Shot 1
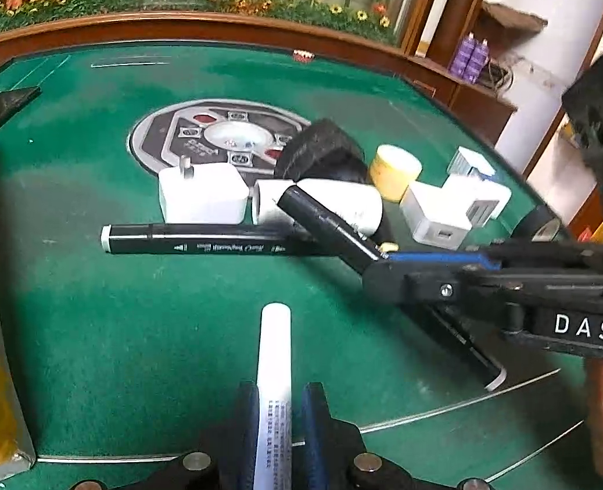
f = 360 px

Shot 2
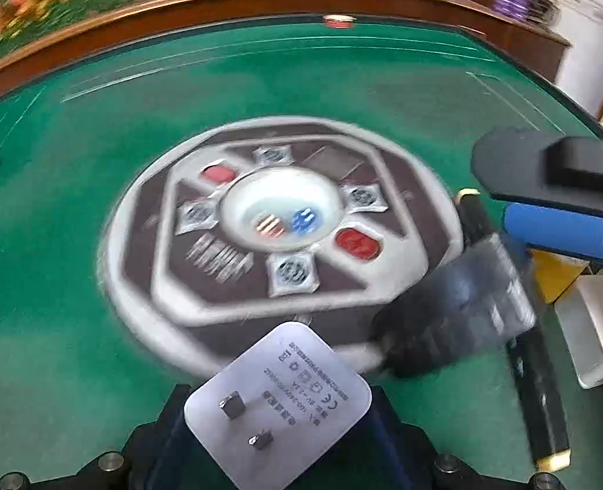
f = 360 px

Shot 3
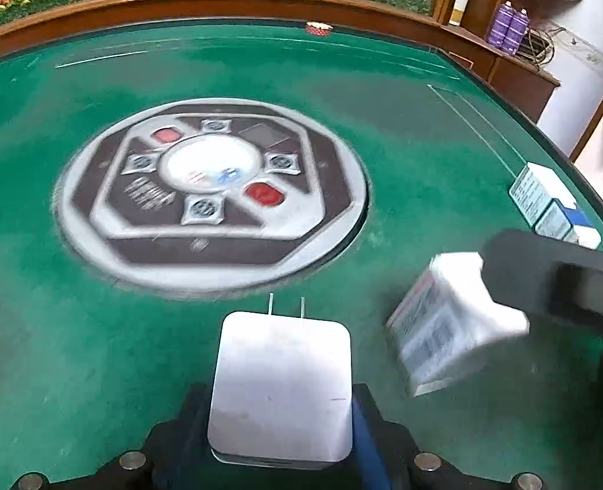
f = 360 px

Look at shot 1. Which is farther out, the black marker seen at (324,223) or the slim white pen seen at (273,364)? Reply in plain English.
The black marker, by depth.
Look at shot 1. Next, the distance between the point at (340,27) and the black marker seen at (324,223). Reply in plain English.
My estimate is 139.3 cm.
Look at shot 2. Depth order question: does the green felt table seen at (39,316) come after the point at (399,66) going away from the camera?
nope
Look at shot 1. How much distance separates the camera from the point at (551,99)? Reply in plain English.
Maybe 127.0 cm.
